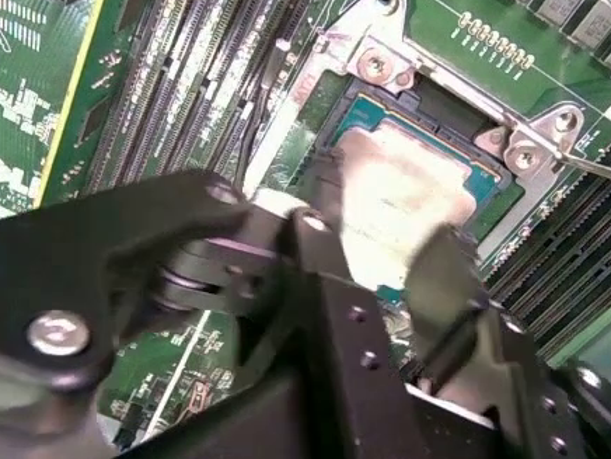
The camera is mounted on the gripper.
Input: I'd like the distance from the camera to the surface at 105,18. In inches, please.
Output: 4.5 inches
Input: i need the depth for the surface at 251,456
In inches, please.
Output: 2.5 inches
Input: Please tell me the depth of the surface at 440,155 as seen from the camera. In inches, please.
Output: 5.8 inches
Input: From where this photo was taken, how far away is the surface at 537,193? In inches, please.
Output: 6.1 inches
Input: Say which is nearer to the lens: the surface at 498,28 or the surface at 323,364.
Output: The surface at 323,364
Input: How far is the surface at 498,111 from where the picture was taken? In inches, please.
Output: 5.5 inches
